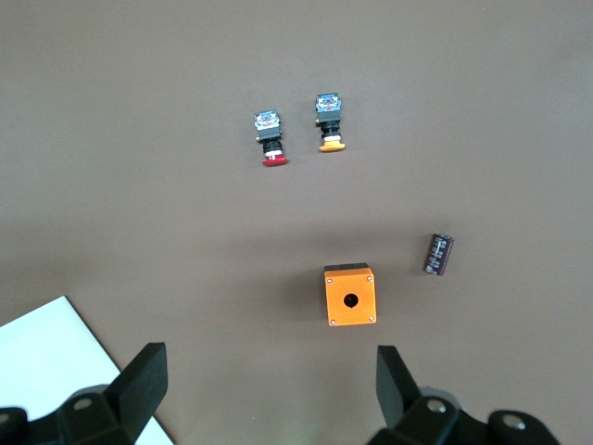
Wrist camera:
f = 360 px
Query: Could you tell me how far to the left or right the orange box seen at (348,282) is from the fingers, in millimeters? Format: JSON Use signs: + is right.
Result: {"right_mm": 88}
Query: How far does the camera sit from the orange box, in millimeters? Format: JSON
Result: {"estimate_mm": 533}
